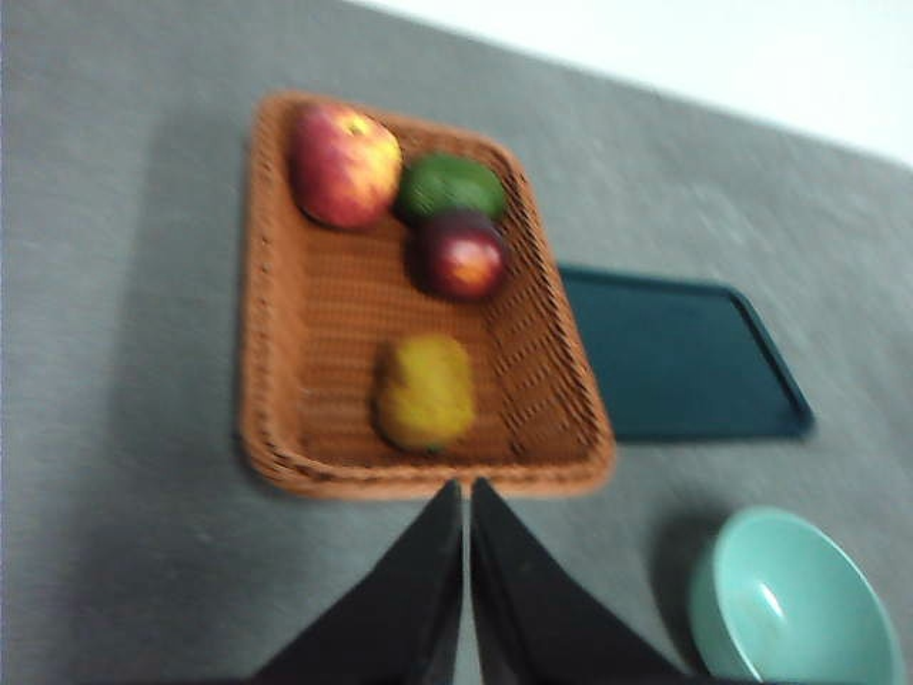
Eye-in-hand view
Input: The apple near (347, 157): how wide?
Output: 6.8cm, roughly.
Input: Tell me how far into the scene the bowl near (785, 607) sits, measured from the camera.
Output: Looks like 41.4cm.
